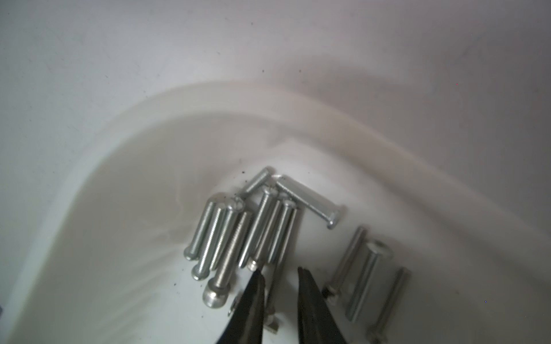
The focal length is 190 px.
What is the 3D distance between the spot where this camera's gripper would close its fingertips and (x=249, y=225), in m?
0.03

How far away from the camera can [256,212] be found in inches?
3.84

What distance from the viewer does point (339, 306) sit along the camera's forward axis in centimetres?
9.3

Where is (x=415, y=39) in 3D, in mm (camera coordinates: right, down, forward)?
(63, -56, 87)

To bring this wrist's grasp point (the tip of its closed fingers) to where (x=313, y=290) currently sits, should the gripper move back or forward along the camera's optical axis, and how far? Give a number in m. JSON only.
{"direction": "back", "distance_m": 0.018}

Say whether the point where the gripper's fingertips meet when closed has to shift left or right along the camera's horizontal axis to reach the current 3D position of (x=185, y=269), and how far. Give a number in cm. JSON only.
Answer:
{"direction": "left", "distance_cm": 5.1}

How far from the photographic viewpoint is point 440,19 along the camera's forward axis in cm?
8.5

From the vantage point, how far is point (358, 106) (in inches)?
3.61

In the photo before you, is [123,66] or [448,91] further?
[123,66]

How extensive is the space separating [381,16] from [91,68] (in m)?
0.17

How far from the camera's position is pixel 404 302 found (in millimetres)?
87

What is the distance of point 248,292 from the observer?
80 millimetres

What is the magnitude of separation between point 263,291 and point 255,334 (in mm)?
16

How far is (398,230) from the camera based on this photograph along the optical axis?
0.286 feet

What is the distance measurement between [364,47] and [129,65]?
0.13 m

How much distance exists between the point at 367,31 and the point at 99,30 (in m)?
0.16

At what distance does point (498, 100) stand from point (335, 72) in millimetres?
68

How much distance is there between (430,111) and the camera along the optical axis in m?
0.09

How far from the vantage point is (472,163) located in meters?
0.08

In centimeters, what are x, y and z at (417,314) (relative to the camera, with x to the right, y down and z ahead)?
(6.4, 6.0, 8.6)

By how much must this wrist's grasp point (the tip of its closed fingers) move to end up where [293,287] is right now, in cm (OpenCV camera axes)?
(0.8, 0.4, 0.2)

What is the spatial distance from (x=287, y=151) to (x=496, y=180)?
8.9 centimetres

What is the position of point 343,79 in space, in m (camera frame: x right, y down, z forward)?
(0.033, -0.041, 0.093)

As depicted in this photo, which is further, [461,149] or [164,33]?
[164,33]

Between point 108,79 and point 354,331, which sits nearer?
point 354,331
